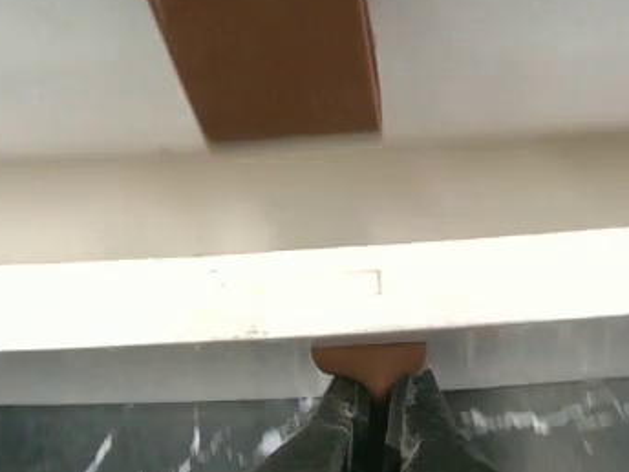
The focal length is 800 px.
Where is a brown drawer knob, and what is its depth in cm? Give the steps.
Position in the image: (372, 359)
Opposite edges: (327, 374), (422, 369)
Size in the image = √((422 − 327)² + (374 − 369)²) = 95 px
Actual size ≈ 1.6 cm
Distance from the camera = focal length × actual size ÷ size in the image = 800 × 1.6 ÷ 95 = 13.5 cm
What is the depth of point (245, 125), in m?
0.10
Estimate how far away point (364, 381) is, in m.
0.13
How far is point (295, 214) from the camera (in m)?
0.20
